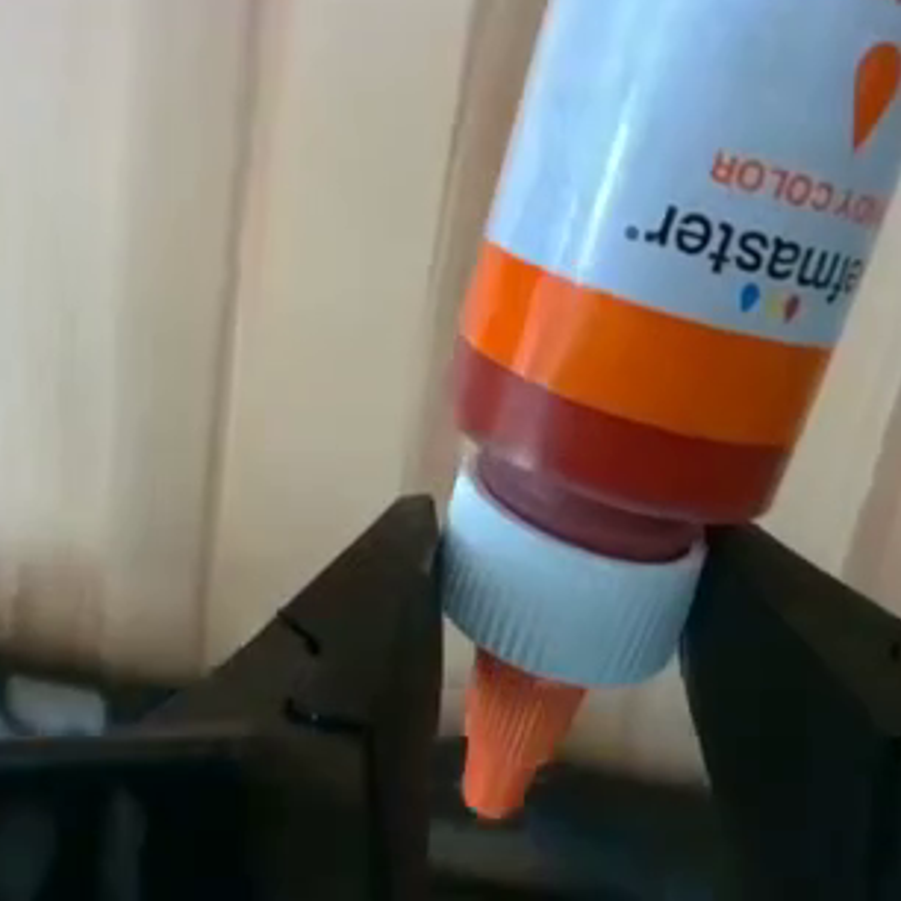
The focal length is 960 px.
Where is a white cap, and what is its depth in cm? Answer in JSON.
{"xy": [572, 610], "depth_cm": 8.8}
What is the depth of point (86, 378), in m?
0.275
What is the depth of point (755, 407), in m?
0.086
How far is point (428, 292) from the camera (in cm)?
25.9
